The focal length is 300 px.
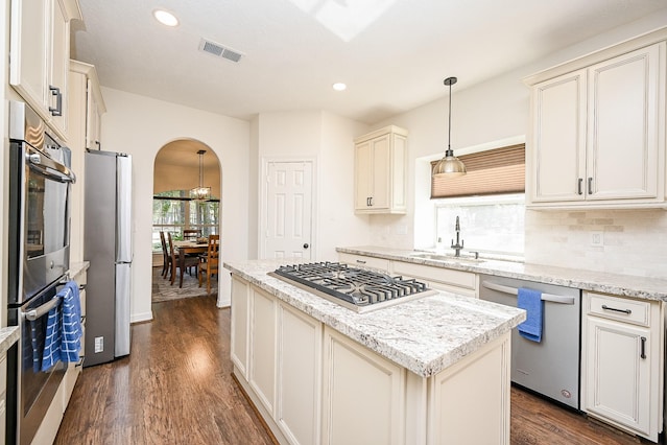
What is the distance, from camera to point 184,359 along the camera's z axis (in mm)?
2667

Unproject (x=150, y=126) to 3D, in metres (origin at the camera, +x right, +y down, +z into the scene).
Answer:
(-2.24, -1.17, 3.68)

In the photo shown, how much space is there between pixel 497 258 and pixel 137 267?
4051mm

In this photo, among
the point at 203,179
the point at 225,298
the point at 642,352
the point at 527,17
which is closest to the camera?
the point at 642,352

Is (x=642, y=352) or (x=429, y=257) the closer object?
(x=642, y=352)

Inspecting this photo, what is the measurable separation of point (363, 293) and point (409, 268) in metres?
1.88

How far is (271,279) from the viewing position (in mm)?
1809

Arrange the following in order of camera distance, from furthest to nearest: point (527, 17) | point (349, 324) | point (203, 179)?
point (203, 179)
point (527, 17)
point (349, 324)

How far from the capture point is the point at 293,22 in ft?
7.37

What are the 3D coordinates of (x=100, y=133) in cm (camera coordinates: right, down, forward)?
(-260, -100, 335)

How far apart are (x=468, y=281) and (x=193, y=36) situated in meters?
3.03

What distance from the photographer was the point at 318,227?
13.0ft

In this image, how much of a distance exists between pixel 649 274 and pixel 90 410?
3863 millimetres

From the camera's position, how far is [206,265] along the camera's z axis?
5.50 meters

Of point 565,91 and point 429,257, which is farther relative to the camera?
point 429,257

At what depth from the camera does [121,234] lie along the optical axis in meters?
2.62

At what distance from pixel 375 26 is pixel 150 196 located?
10.4 ft

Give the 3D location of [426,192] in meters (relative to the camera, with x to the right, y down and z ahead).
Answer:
(1.20, -0.38, 3.90)

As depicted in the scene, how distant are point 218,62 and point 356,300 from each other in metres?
2.69

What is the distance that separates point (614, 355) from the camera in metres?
1.78

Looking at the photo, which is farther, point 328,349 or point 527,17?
point 527,17

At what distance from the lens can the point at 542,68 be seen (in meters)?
2.66

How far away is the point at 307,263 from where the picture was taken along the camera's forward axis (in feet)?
7.61
